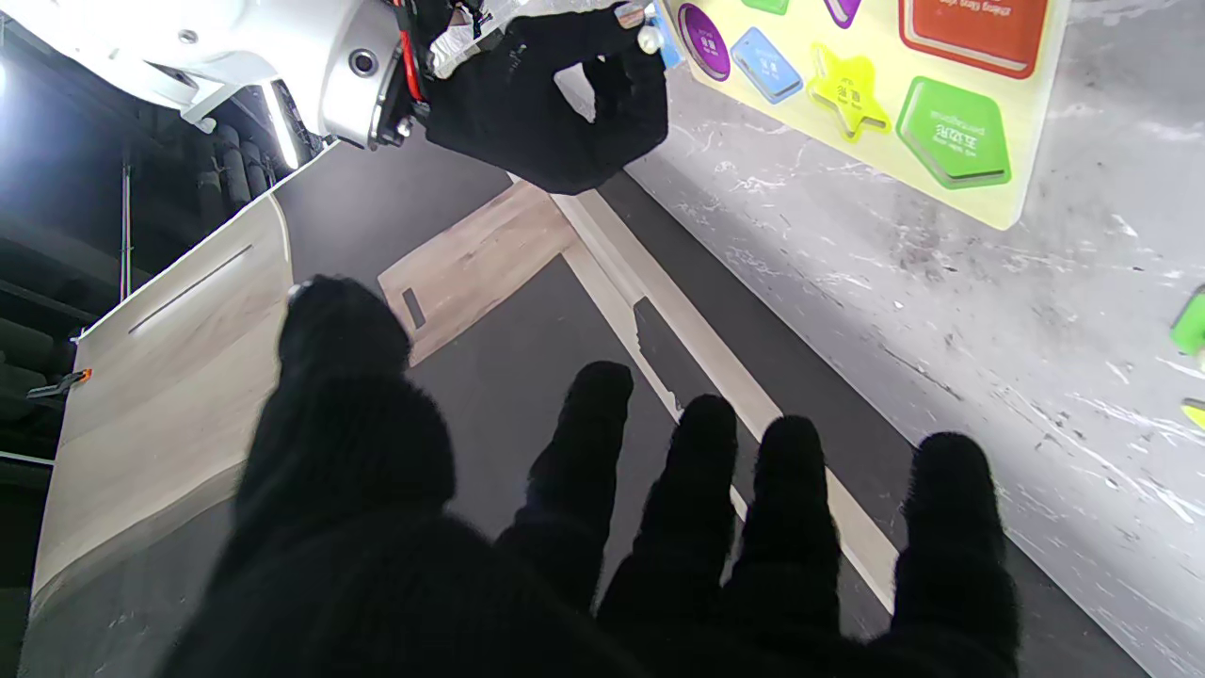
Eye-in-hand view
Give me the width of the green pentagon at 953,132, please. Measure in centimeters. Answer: 4.4 cm.
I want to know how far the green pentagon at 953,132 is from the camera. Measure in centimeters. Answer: 19.4 cm.
